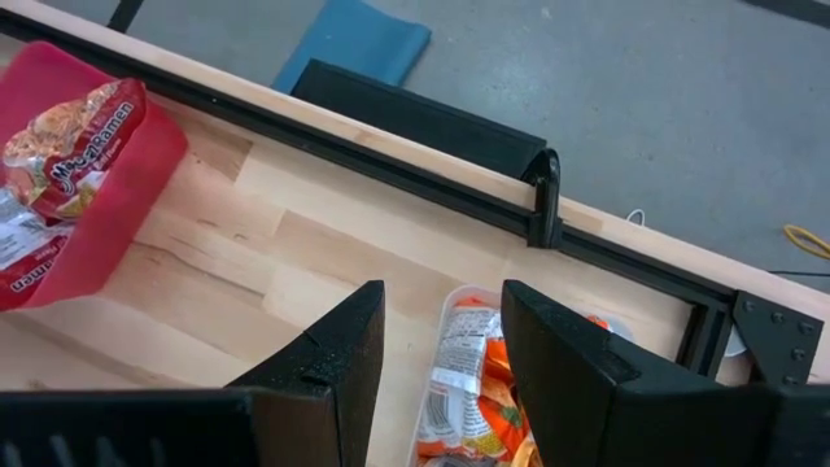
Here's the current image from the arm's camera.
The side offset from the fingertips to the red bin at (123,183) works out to 24.5 cm left.
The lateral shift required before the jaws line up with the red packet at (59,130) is 26.4 cm left.
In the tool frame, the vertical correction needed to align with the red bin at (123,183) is 2.6 cm down.
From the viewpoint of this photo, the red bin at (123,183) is 33.9 cm away.
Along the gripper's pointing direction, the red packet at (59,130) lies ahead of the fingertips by 20.9 cm.
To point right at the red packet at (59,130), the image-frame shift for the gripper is up.
